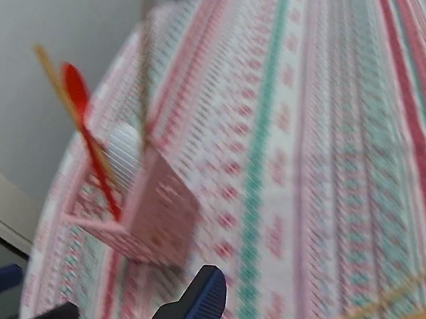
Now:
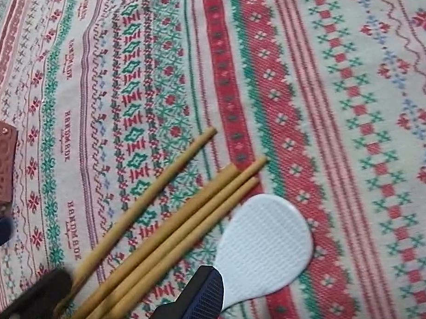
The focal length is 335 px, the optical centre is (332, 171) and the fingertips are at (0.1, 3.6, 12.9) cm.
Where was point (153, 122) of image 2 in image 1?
[377, 253]
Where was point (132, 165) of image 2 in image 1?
[354, 281]
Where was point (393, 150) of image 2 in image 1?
out of view
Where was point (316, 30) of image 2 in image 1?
out of view
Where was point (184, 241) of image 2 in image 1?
out of view
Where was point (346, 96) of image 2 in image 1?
out of view
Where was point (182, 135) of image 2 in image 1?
[402, 269]
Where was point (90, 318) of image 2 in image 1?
out of view
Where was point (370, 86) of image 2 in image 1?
out of view
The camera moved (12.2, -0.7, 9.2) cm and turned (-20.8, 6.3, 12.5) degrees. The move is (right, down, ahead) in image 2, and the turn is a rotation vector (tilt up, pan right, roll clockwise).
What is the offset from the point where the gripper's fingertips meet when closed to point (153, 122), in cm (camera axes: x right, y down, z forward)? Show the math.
Match in image 1: (377, 253)
Lens distortion: too large to triangulate
Depth by eye ≈ 18.7 cm
Right of the camera ≈ -11.2 cm
Down from the camera ≈ -3.1 cm
Offset = (right, down, depth) - fingertips = (-11.2, -3.1, 18.7) - (0.1, 3.6, 12.9) = (-11.3, -6.7, 5.8) cm
Between the fingers? no
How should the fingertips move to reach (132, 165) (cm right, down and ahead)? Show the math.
Match in image 1: (354, 281)
Lens distortion: too large to triangulate
Depth by eye ≈ 18.3 cm
Right of the camera ≈ -12.6 cm
Down from the camera ≈ -0.4 cm
Offset = (right, down, depth) - fingertips = (-12.6, -0.4, 18.3) - (0.1, 3.6, 12.9) = (-12.7, -4.0, 5.4) cm
Between the fingers? no
